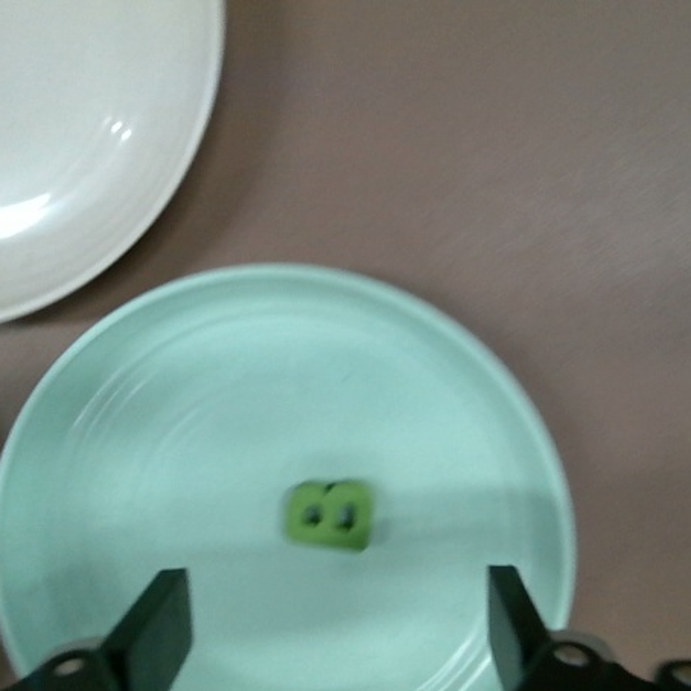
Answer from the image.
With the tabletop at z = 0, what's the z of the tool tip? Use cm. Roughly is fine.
About 6 cm.
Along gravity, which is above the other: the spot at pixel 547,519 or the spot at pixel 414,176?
The spot at pixel 547,519.
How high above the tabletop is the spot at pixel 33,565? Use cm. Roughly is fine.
About 2 cm.
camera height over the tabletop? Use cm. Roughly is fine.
About 22 cm.
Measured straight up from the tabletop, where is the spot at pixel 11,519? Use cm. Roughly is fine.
About 2 cm.
